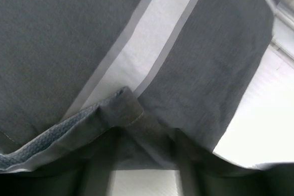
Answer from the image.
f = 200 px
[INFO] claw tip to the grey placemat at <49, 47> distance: 97 mm.
